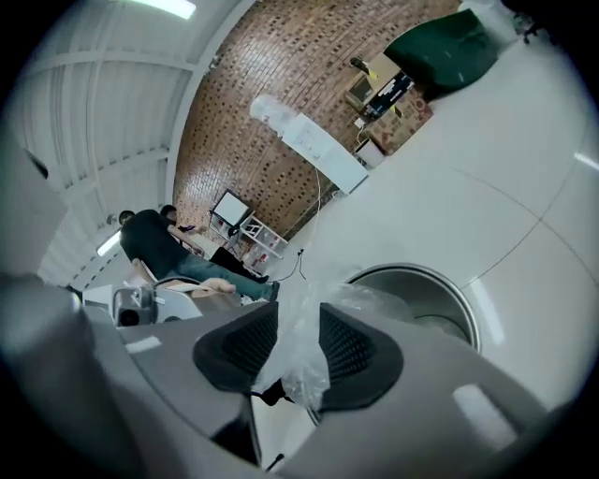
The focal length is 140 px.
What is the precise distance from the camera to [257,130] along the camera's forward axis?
1.506 m

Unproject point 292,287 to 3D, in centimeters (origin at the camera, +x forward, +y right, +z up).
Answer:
(113.8, -6.4, -44.2)

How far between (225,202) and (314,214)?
4.354ft

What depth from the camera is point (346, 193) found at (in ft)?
4.499

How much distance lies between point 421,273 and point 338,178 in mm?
1321

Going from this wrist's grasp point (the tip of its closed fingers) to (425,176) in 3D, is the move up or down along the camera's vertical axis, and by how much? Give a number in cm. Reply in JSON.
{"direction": "up", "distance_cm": 37.1}

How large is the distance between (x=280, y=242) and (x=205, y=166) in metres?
1.775

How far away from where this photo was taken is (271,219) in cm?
229.2

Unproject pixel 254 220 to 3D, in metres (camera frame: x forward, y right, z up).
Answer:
(2.231, -0.751, 0.243)

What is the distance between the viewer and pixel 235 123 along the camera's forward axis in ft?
4.830

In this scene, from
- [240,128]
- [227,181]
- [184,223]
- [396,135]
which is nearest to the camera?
[396,135]

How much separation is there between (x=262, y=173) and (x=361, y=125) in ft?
4.587

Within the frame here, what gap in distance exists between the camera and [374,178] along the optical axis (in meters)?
1.098

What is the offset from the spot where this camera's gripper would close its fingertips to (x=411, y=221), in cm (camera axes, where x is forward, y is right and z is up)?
(42.7, 50.5, 11.5)

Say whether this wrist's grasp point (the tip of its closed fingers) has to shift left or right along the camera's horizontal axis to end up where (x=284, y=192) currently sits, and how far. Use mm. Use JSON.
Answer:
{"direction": "left", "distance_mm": 224}

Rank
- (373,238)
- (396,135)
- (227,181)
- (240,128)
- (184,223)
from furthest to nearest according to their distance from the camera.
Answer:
(184,223), (227,181), (240,128), (396,135), (373,238)

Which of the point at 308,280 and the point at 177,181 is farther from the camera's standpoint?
the point at 177,181

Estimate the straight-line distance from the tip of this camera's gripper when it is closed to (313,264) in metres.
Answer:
1.025

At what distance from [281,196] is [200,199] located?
163.7 centimetres

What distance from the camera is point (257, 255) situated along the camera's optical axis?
2184mm

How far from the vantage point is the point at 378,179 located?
102.9cm

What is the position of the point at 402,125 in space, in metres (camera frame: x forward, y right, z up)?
(0.875, 0.896, 0.954)

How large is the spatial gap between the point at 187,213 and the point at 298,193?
2.534 metres

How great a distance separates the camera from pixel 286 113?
1083 millimetres

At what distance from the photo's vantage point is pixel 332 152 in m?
1.162

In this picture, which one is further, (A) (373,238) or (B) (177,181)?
(B) (177,181)

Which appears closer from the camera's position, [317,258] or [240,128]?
[317,258]
